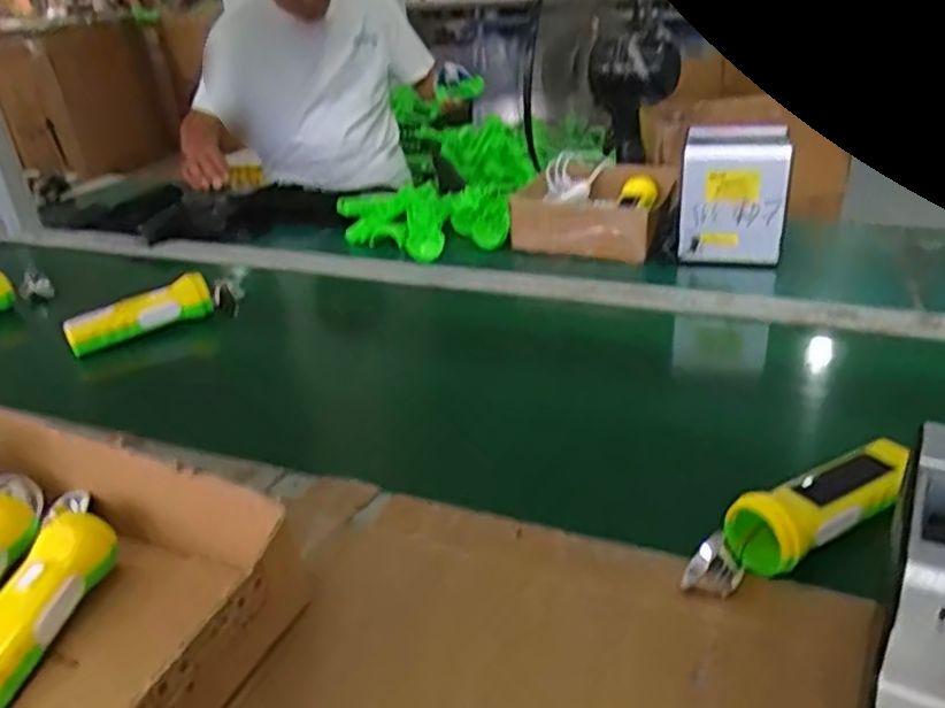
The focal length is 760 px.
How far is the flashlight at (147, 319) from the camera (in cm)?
92.7
